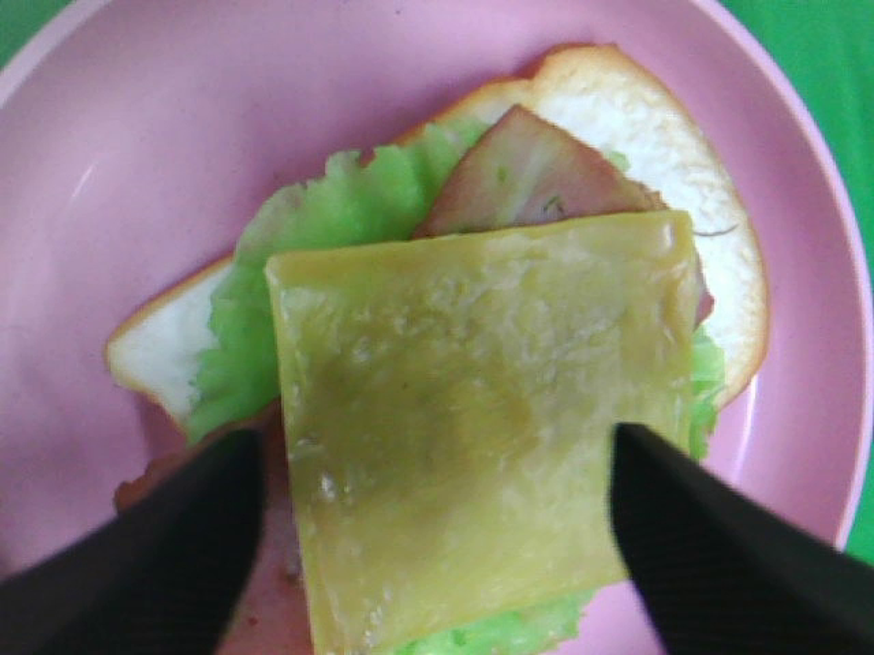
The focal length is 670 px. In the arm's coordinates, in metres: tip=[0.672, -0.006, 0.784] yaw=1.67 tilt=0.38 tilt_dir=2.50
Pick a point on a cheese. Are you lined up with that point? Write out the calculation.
Cheese: at (478, 425)
Spot straight below the gripper: (422, 460)
Error right in the picture ≈ 0.012 m
Error up in the picture ≈ 0.006 m
Picture right, in the arm's axes = (cos(yaw), sin(yaw)) = (cos(1.67), sin(1.67)) = (-0.099, 0.995)
Picture up, in the arm's axes = (-sin(yaw), cos(yaw)) = (-0.995, -0.099)
Move = error right × picture right + error up × picture up = 0.012 × (-0.099, 0.995) + 0.006 × (-0.995, -0.099) = (-0.007, 0.011) m
Target = tip + move = (0.672, -0.006) + (-0.007, 0.011) = (0.665, 0.005) m
Length of the move = √((-0.007)² + 0.011²) = 0.013 m
Lined up (within 0.02 m)? 0.013 < 0.02, so yes
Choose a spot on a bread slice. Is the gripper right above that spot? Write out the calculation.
Bread slice: at (615, 111)
Spot straight below the gripper: (422, 460)
Error right in the picture ≈ 0.047 m
Error up in the picture ≈ 0.071 m
Picture right, in the arm's axes = (cos(yaw), sin(yaw)) = (cos(1.67), sin(1.67)) = (-0.099, 0.995)
Picture up, in the arm's axes = (-sin(yaw), cos(yaw)) = (-0.995, -0.099)
Move = error right × picture right + error up × picture up = 0.047 × (-0.099, 0.995) + 0.071 × (-0.995, -0.099) = (-0.075, 0.040) m
Target = tip + move = (0.672, -0.006) + (-0.075, 0.040) = (0.597, 0.034) m
Length of the move = √((-0.075)² + 0.040²) = 0.085 m
Lined up (within 0.02 m)? 0.085 ≥ 0.02, so no
